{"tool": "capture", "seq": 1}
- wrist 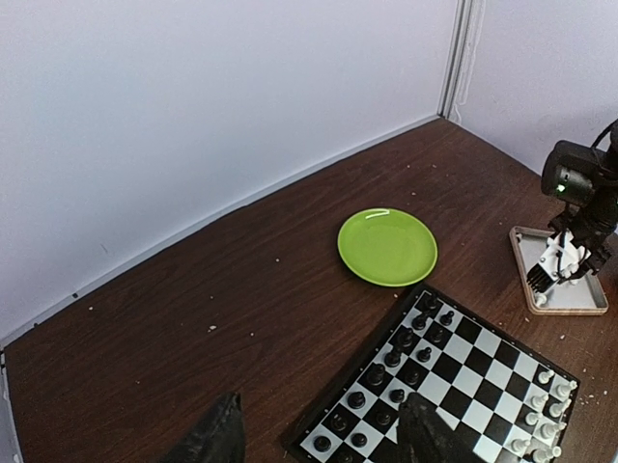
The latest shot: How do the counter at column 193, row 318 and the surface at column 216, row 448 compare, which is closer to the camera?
the surface at column 216, row 448

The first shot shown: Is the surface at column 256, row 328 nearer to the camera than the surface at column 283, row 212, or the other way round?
the surface at column 256, row 328

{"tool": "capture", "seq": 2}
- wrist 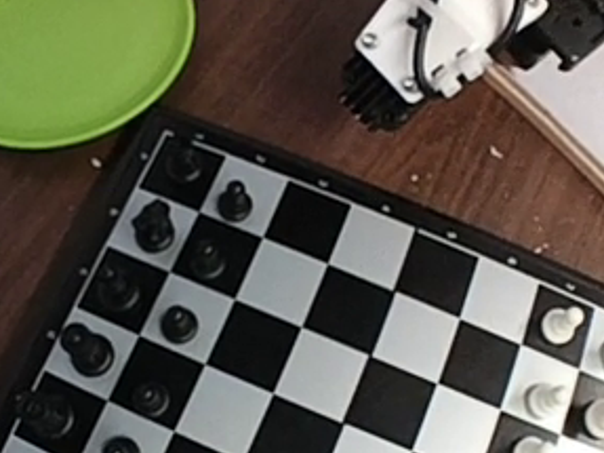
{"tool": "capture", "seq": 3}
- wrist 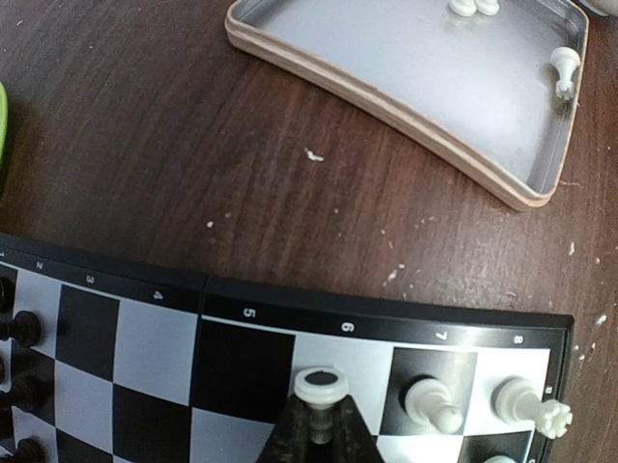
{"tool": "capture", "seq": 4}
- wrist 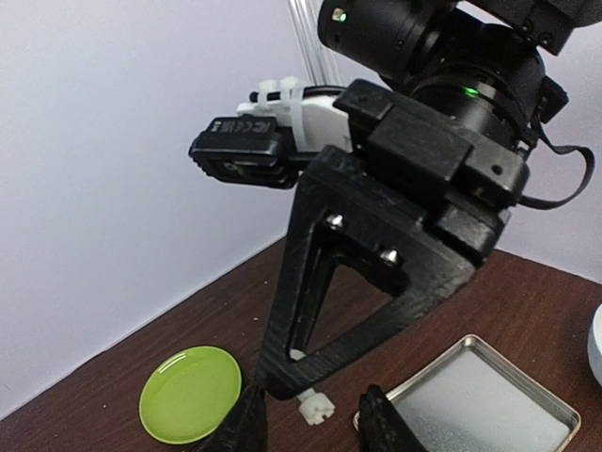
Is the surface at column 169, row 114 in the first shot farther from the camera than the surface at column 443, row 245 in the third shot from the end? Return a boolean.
true

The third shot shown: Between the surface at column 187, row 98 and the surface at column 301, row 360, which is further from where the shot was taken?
the surface at column 187, row 98

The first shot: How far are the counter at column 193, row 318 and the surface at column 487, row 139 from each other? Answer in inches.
roughly 32.5 in

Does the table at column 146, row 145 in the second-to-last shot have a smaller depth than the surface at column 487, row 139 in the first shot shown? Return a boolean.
true

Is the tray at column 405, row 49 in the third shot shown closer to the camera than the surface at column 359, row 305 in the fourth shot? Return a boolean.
true

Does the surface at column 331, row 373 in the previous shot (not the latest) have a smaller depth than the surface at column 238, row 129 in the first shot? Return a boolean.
true

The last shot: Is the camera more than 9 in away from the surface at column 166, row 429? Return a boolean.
true

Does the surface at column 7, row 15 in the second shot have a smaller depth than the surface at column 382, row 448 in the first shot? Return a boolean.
false

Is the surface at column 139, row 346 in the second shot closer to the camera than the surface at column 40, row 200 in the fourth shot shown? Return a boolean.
true

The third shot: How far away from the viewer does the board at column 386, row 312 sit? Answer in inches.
roughly 4.0 in

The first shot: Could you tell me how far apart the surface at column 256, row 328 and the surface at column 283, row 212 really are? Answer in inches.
roughly 8.4 in

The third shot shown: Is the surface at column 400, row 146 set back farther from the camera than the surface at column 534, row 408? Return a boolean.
true

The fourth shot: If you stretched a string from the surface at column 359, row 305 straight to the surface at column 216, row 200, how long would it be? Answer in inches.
roughly 13.0 in

